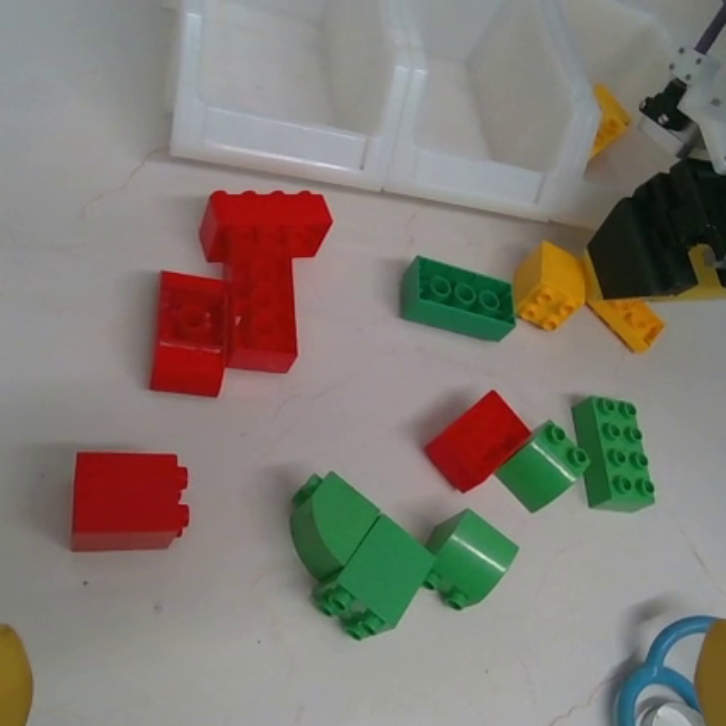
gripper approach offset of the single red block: 145 millimetres.
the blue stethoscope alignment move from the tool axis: Right by 133 millimetres, then down by 203 millimetres.
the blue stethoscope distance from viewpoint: 321 millimetres.
